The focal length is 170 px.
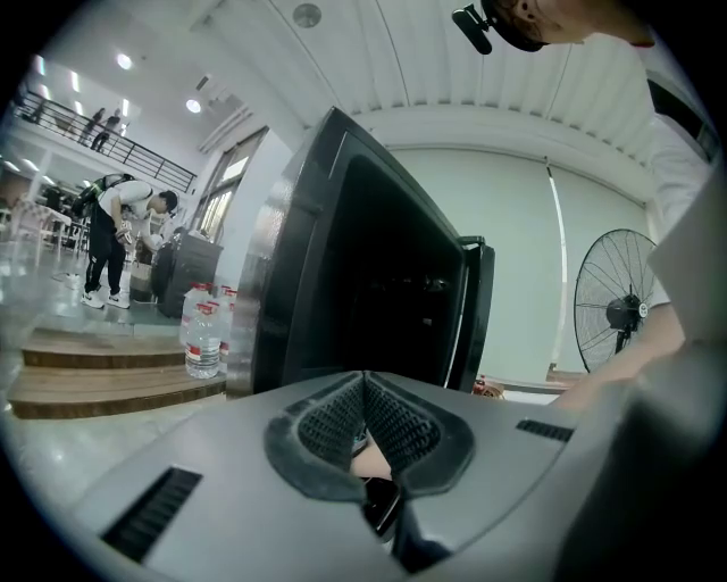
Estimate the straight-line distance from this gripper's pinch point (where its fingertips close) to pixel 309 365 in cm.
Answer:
42.7

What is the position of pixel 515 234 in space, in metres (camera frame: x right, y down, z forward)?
(1.376, -0.488, 1.223)

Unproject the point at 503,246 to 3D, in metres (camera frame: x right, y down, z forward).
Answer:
(1.245, -0.377, 1.255)

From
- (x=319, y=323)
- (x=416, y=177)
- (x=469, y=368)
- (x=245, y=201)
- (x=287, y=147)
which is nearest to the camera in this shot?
(x=469, y=368)

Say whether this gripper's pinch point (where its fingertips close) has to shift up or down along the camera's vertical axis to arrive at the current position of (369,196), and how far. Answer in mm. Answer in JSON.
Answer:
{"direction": "up", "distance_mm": 174}

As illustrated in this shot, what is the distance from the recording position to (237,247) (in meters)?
2.149

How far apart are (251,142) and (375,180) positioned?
6330 mm

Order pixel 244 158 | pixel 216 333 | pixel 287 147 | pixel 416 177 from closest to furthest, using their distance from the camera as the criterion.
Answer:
pixel 216 333
pixel 416 177
pixel 287 147
pixel 244 158

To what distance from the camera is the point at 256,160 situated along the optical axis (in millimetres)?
2476

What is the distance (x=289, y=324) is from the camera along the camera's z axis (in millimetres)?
114

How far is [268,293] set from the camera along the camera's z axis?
0.341 ft

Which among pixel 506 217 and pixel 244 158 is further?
pixel 244 158

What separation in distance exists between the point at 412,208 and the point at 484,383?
54.54 inches

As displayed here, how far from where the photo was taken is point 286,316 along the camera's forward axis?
0.371 ft

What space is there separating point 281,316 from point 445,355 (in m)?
0.355

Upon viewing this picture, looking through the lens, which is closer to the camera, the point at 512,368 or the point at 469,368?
the point at 469,368

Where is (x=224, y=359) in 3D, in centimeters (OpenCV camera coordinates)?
(-110.7, 56.9, 109.6)

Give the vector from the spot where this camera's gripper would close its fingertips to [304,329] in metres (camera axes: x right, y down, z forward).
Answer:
(-0.051, -0.023, 0.013)

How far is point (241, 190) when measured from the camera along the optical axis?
245.1cm

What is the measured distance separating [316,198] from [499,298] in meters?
1.624

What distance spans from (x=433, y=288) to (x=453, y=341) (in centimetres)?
12.7

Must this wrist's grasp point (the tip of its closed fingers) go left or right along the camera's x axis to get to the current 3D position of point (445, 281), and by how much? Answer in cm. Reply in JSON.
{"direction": "right", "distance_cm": 17.8}

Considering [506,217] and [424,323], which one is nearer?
[424,323]

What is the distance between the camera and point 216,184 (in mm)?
3891

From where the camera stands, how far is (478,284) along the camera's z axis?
13.10 inches

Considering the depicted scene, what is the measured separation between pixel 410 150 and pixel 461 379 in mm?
2328

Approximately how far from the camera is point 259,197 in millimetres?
2152
